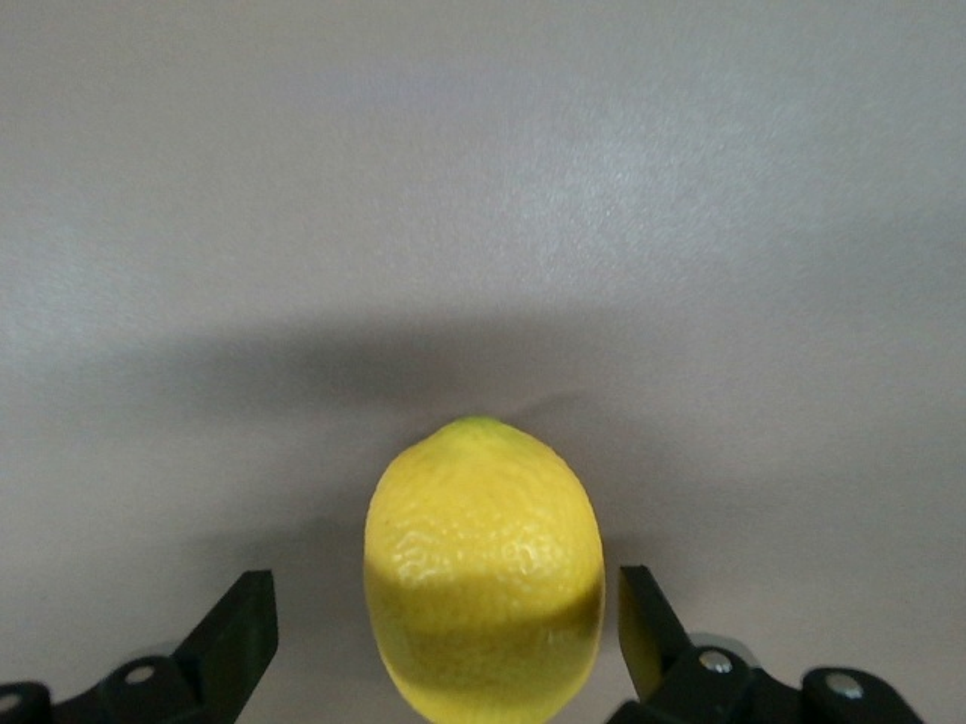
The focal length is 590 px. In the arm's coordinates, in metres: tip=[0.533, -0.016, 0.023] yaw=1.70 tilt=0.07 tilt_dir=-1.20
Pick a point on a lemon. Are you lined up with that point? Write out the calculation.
Lemon: pixel (483, 566)
Spot straight below the gripper: (448, 576)
Gap right in the picture: about 0.012 m
Gap up in the picture: about 0.017 m
Picture right, in the arm's axes = (cos(yaw), sin(yaw)) = (cos(1.70), sin(1.70)) = (-0.129, 0.992)
Picture up, in the arm's axes = (-sin(yaw), cos(yaw)) = (-0.992, -0.129)
Move = gap right * picture right + gap up * picture up = 0.012 * (-0.129, 0.992) + 0.017 * (-0.992, -0.129) = (-0.018, 0.010) m
Goal = tip + move = (0.533, -0.016) + (-0.018, 0.010) = (0.515, -0.006) m
Distance to move = sqrt((-0.018)^2 + 0.010^2) = 0.021 m
Lined up (within 0.02 m)? 0.021 >= 0.02, so no
